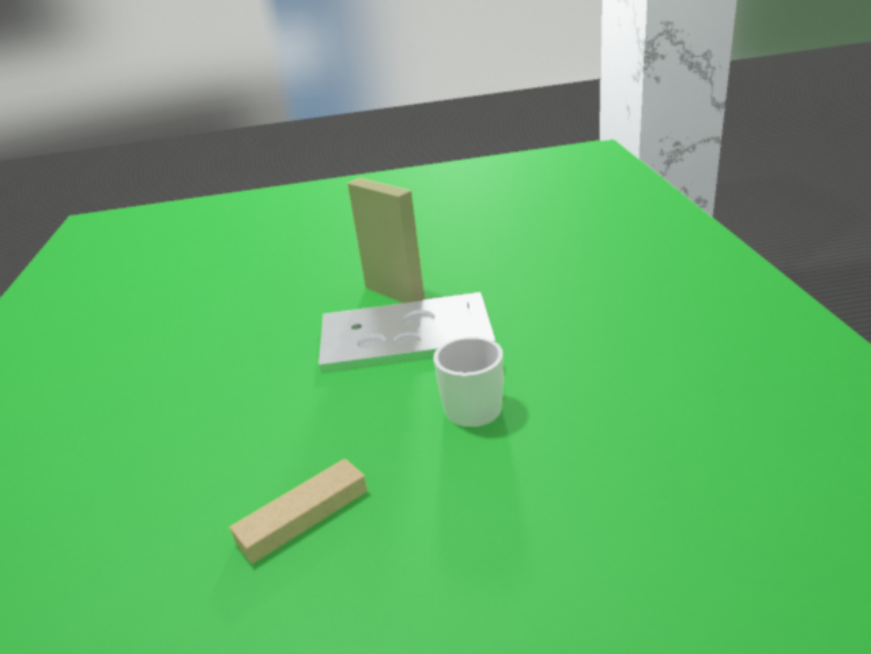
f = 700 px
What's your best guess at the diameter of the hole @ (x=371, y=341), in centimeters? 4 centimetres.
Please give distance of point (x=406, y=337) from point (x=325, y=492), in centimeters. 29 centimetres.
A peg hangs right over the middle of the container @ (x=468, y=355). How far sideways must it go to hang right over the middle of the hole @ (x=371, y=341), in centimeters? 18 centimetres.
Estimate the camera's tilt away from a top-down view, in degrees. 59 deg.
